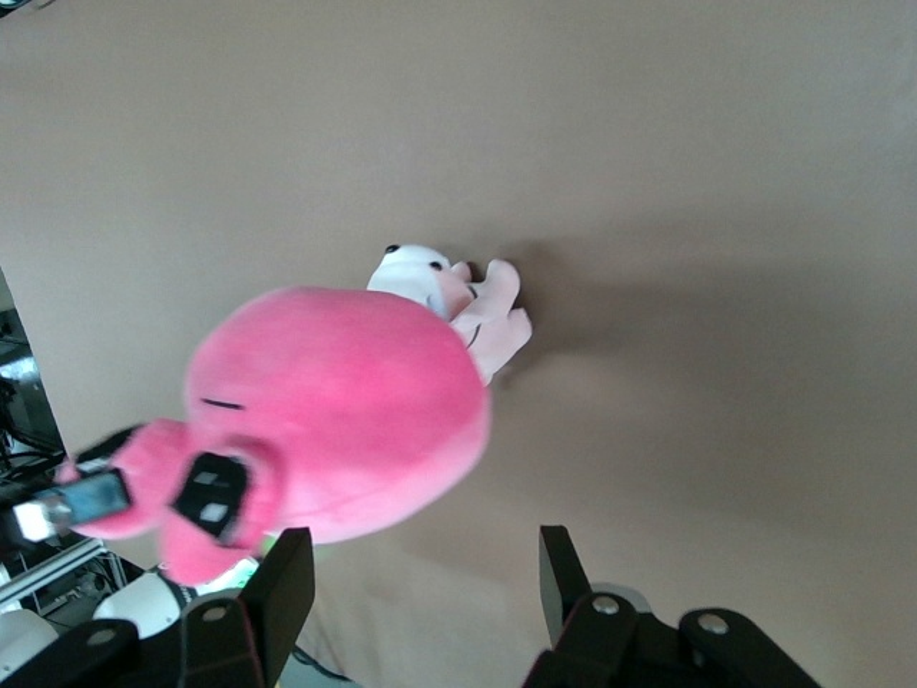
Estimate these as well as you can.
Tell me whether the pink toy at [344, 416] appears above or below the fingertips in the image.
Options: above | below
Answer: above
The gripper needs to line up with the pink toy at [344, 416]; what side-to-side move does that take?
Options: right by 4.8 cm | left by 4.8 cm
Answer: left by 4.8 cm
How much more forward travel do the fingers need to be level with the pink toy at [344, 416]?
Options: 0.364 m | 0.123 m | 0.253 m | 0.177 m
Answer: 0.123 m
